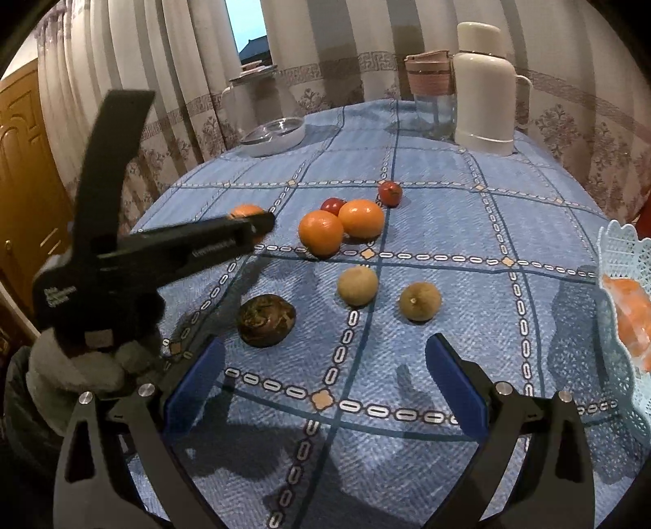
the dark brown fruit real width = 4 cm
distance from the white thermos located at (x=484, y=85) to the white divided dish located at (x=276, y=134) = 42 cm
the dark brown fruit camera distance = 16 cm
further back: the white divided dish or the white thermos = the white divided dish
